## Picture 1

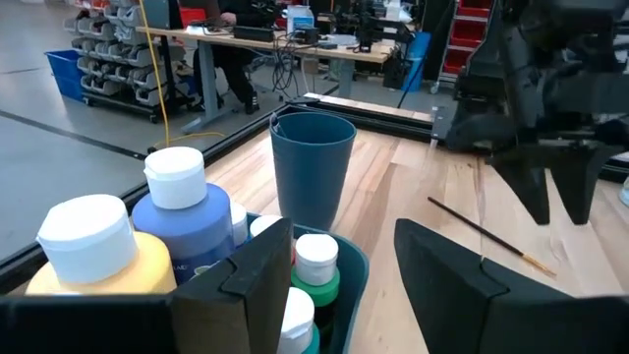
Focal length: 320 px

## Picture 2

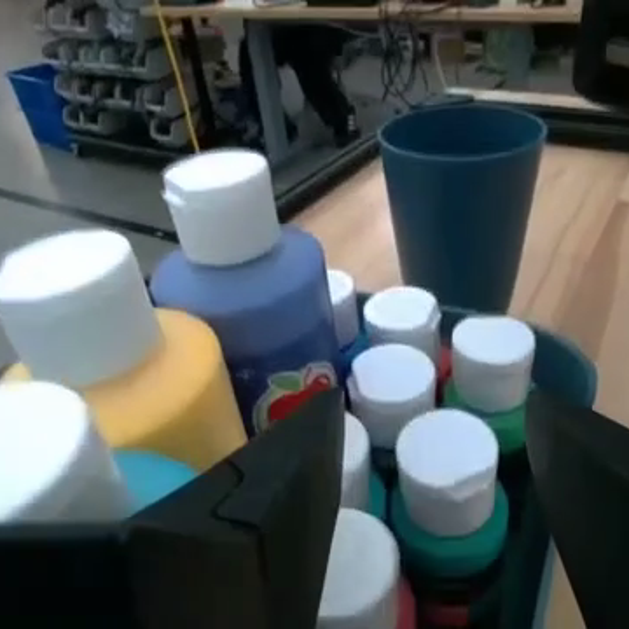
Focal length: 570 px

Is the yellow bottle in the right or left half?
Left
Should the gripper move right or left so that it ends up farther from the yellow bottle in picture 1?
Right
